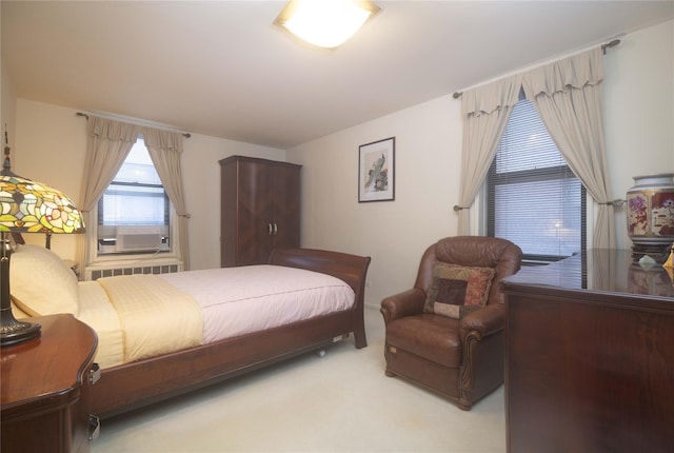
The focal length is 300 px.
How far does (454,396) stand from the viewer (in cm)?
194

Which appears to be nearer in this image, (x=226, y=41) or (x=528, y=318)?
(x=528, y=318)

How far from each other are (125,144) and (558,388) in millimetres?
4855

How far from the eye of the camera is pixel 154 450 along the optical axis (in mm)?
1553

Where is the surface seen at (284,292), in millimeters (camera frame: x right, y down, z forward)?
(-417, 527, 2369)

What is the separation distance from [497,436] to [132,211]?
15.4 ft

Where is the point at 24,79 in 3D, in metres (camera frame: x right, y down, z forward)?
(-3.07, -1.44, 2.91)

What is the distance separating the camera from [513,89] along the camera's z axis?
9.05 ft

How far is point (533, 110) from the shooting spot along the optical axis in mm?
2771

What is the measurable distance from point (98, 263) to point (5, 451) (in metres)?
3.99

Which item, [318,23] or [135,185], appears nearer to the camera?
[318,23]

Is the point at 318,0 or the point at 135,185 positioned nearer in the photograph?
the point at 318,0

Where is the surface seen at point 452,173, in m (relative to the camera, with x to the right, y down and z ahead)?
(1.28, -0.59, 3.28)

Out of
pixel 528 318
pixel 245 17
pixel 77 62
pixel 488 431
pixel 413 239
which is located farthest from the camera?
pixel 413 239

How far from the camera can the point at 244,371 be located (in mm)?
2119

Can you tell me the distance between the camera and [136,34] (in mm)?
2232

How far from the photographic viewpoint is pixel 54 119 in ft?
11.6

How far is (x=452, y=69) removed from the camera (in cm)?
276

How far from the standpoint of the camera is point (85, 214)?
3684mm

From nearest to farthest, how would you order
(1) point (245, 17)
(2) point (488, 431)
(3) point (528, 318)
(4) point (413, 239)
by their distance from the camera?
(3) point (528, 318) < (2) point (488, 431) < (1) point (245, 17) < (4) point (413, 239)

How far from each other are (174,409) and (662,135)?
3.84 meters

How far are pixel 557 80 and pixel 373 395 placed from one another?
115 inches

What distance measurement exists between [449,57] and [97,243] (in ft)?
15.1
